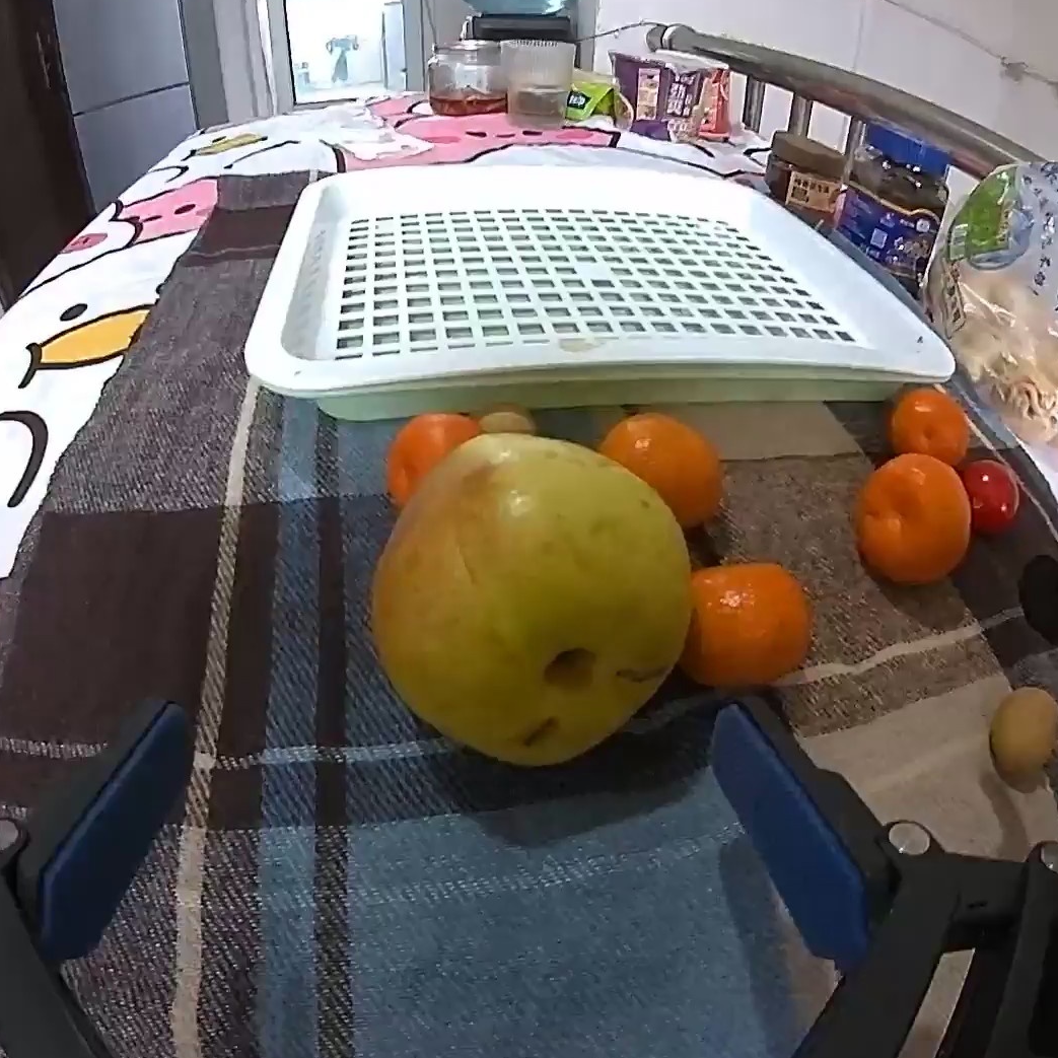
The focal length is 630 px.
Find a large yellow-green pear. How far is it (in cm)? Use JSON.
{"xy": [531, 594], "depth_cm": 11.1}
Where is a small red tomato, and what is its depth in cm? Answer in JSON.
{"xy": [987, 494], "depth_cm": 18.1}
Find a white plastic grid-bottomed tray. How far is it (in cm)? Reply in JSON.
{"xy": [418, 288], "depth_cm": 29.6}
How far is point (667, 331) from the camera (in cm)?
25.9
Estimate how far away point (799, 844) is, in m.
0.072
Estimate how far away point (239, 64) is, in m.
2.126
